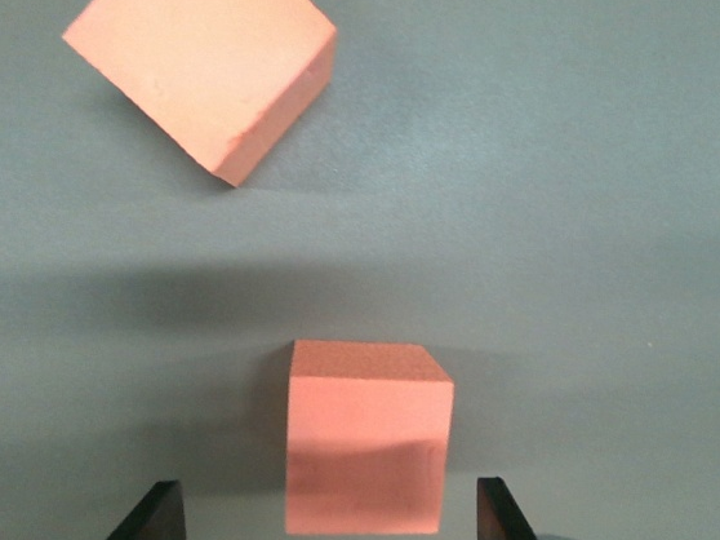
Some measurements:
Left of the end effector or right of it, where's the orange cube located at <369, 439>? Use a full sentence. The orange cube located at <369, 439> lies to the gripper's right.
how far do the fingers have to go forward to get to the orange cube located at <369, 439>
No need to be exact. Use a full sentence. The orange cube located at <369, 439> lies ahead of the gripper tips, along the gripper axis, by 2 cm.
